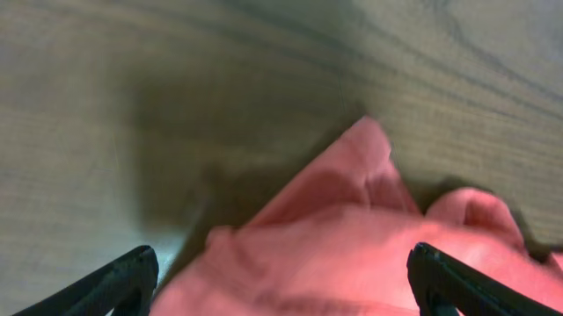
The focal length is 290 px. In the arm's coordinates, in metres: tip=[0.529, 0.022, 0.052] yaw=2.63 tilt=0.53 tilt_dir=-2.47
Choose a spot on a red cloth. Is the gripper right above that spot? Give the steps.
Red cloth: at (311, 262)
Spot straight below the gripper: (257, 224)
Gap right in the picture ~ 0.029 m
Gap up in the picture ~ -0.021 m
Picture right, in the arm's axes = (cos(yaw), sin(yaw)) = (cos(2.63), sin(2.63)) = (-0.872, 0.490)
Picture up, in the arm's axes = (-sin(yaw), cos(yaw)) = (-0.490, -0.872)
Move = gap right * picture right + gap up * picture up = 0.029 * (-0.872, 0.490) + (-0.021) * (-0.490, -0.872) = (-0.015, 0.033) m
New position = tip + move = (0.529, 0.022) + (-0.015, 0.033) = (0.514, 0.055) m
Distance to move = sqrt((-0.015)**2 + 0.033**2) = 0.036 m
Lined up (within 0.02 m)? 0.036 >= 0.02, so no
